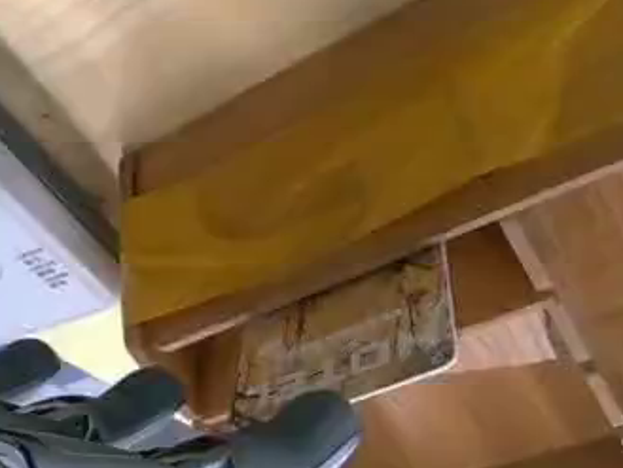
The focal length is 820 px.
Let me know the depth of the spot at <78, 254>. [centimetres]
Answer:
approx. 25.2 centimetres
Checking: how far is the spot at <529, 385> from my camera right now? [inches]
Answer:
approx. 11.6 inches
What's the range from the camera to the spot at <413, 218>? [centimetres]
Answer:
approx. 20.3 centimetres
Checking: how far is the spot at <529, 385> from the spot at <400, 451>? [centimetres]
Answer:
approx. 5.4 centimetres
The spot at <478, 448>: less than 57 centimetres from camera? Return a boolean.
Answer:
true
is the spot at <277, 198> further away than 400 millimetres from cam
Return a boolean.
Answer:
false
